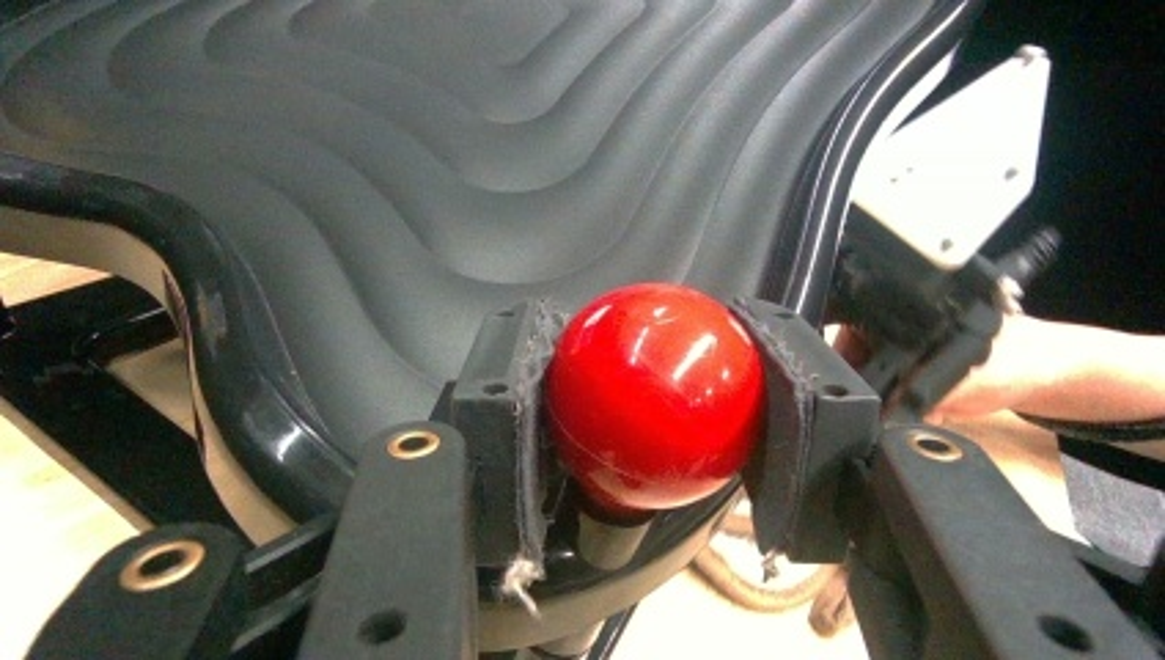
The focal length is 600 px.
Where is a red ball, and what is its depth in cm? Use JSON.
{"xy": [652, 372], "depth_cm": 8.1}
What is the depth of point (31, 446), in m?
0.211
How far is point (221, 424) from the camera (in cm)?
10.2
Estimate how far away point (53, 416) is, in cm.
21.7
